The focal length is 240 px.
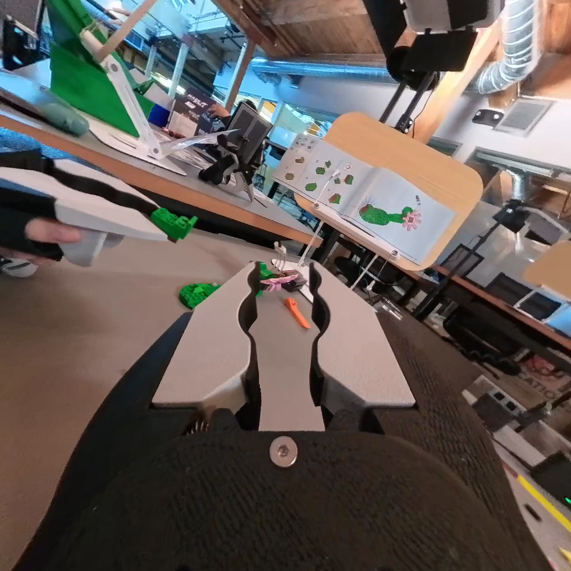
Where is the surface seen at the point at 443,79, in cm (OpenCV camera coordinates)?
(156.5, -203.5, 236.8)

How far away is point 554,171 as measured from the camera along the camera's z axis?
2.771 m

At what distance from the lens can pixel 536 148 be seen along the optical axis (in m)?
2.842

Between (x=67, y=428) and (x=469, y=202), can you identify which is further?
(x=469, y=202)

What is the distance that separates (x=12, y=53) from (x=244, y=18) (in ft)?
18.444

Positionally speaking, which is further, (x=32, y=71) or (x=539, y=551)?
(x=32, y=71)

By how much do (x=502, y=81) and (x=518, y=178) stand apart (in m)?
1.493

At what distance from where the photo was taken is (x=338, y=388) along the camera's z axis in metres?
0.068

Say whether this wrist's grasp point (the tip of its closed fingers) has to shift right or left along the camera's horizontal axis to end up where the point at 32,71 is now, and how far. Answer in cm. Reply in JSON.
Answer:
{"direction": "left", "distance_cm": 74.2}

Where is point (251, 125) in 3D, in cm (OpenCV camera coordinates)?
(-20.8, -98.7, 147.3)

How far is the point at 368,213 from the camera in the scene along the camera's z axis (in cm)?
49.2

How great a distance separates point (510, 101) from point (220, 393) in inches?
180.92

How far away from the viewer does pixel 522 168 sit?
3009 mm

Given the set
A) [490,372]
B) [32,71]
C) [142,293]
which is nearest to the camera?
[142,293]

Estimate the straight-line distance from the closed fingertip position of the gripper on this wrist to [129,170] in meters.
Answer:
0.406

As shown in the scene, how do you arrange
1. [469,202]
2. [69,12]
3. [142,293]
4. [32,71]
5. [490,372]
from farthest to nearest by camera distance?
[490,372], [32,71], [69,12], [469,202], [142,293]

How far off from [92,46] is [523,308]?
2.758 m

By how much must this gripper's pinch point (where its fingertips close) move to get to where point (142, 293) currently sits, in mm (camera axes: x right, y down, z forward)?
(-164, 23, 122)

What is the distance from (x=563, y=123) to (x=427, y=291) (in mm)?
2762

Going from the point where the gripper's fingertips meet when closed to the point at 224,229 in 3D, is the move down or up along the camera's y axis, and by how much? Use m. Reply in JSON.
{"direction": "up", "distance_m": 0.129}

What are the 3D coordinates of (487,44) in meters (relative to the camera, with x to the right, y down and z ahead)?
(1.864, -2.224, 2.210)

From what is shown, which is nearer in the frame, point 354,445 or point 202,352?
point 354,445

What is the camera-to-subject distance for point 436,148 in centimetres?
360.0

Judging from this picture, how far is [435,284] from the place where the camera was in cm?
179.3

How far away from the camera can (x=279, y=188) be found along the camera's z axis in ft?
15.459

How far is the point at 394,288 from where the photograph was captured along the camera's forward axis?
8.165ft

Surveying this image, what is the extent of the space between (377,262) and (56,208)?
1.904 meters
